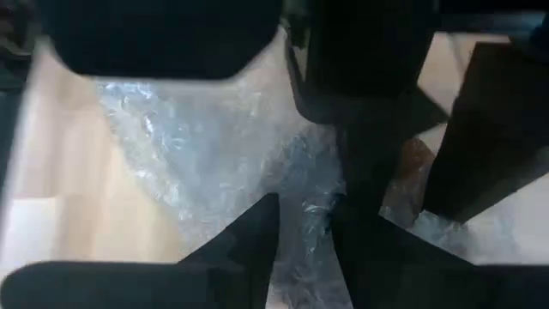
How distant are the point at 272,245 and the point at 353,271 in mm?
26

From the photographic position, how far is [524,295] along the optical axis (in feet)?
0.116

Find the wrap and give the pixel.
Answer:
(214, 147)

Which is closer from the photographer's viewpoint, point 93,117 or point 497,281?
point 497,281

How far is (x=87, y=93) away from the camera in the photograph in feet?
0.732

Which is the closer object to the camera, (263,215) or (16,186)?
(263,215)

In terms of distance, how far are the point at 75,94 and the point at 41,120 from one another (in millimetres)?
31

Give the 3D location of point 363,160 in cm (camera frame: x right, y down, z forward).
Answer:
(3.1, 0.1, 9.8)

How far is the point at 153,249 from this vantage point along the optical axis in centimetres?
19.1

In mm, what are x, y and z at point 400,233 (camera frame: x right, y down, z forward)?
(32, 20, 70)

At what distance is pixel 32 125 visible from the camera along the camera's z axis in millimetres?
213

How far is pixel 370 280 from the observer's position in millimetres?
72

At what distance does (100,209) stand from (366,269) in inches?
7.69

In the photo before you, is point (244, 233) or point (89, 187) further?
point (89, 187)

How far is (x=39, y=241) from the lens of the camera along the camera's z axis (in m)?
0.190

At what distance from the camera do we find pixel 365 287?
0.245ft

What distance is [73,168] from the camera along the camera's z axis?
8.13 inches

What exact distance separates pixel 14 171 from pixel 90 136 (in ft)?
0.185
